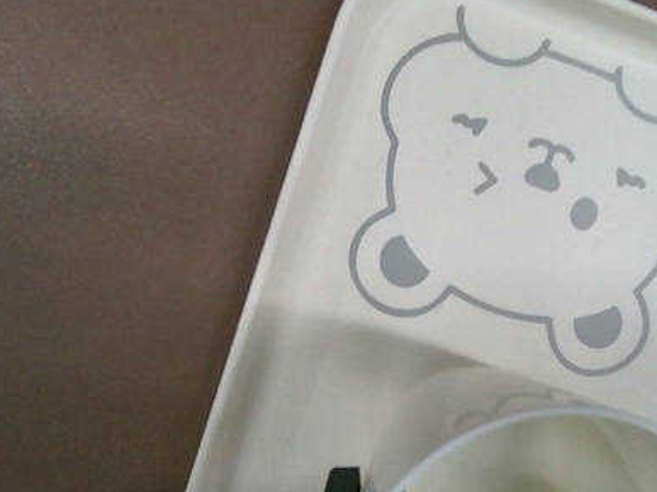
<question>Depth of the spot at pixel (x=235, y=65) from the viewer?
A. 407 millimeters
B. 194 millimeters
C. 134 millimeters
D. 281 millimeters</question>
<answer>B.</answer>
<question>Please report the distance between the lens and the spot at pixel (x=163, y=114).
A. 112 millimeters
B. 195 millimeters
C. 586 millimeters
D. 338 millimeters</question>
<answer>B.</answer>
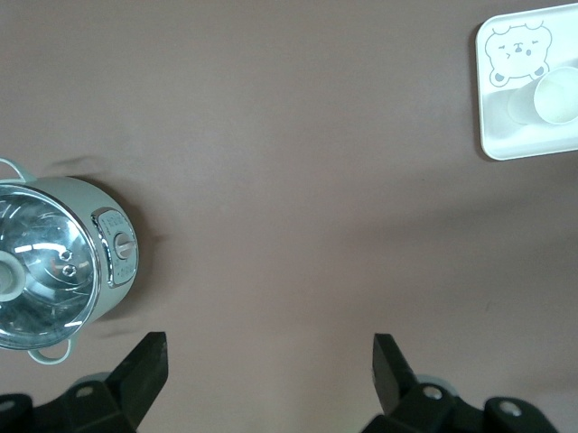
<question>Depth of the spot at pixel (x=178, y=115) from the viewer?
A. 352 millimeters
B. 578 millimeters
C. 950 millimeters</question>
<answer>B.</answer>
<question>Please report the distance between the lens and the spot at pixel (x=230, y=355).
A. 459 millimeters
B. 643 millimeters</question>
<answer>B.</answer>
